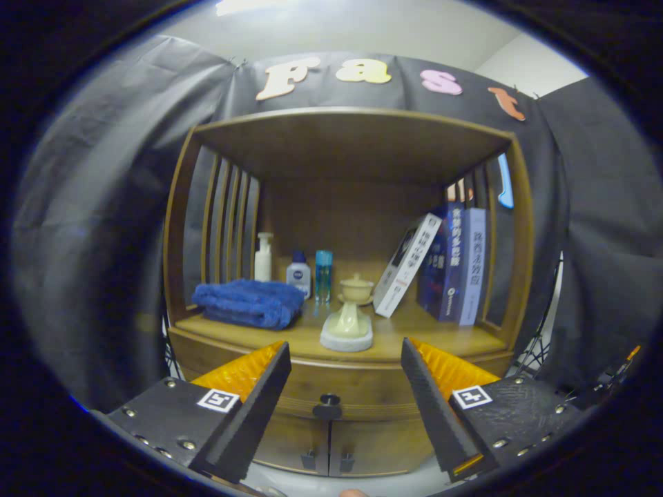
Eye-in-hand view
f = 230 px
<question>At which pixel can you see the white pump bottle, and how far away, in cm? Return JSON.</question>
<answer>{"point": [263, 257], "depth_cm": 55.3}</answer>
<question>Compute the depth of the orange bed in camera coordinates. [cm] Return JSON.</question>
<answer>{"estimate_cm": null}</answer>
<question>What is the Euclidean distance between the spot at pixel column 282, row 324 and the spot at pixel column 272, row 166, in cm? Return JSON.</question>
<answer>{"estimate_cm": 40.8}</answer>
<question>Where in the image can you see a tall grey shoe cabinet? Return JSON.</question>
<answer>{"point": null}</answer>
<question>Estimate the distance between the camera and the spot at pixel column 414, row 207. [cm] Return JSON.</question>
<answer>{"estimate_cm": 59.1}</answer>
